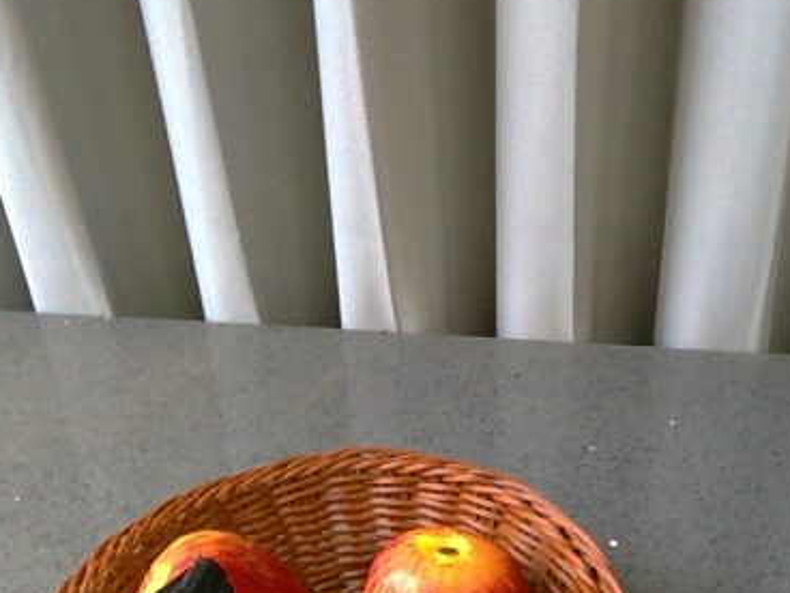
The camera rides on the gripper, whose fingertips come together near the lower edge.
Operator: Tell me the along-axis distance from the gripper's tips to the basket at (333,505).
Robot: 273mm
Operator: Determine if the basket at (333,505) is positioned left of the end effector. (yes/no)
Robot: yes
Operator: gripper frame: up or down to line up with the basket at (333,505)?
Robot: down
